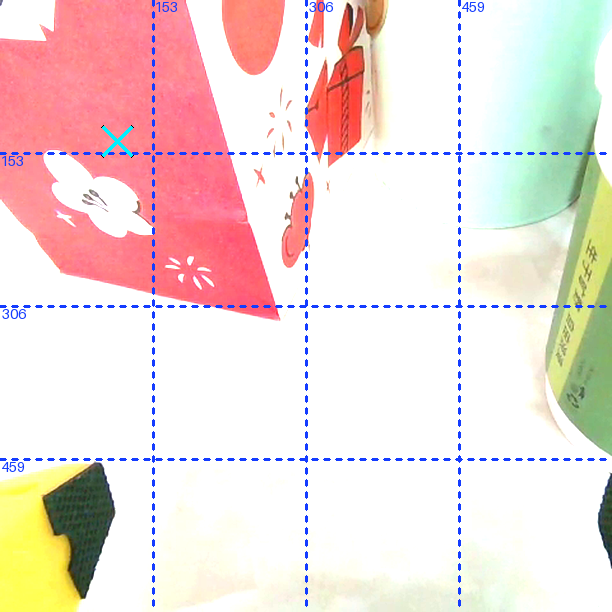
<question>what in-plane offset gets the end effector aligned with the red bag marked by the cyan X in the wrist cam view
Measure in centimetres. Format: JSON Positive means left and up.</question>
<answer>{"left_cm": 6.8, "up_cm": 5.3}</answer>
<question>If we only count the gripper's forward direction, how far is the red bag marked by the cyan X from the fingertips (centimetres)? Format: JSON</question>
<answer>{"result_cm": 7.9}</answer>
